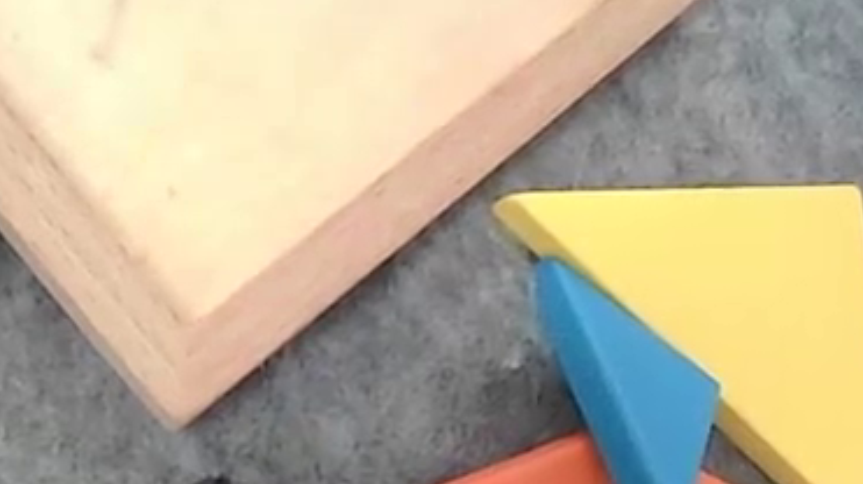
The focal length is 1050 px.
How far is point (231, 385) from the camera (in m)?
0.148
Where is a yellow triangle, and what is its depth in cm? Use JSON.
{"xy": [764, 326], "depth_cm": 17.3}
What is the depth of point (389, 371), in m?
0.164
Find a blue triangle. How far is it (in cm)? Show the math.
Position in the image: (624, 401)
Endpoints: (580, 412), (692, 360)
Size in the image = sqrt((692 - 580)**2 + (412 - 360)**2) = 123 px
Physical size ~ 1.9 cm
Depth = focal length * physical size / size in the image = 1050 * 1.9 / 123 = 16.2 cm
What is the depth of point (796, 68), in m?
0.194
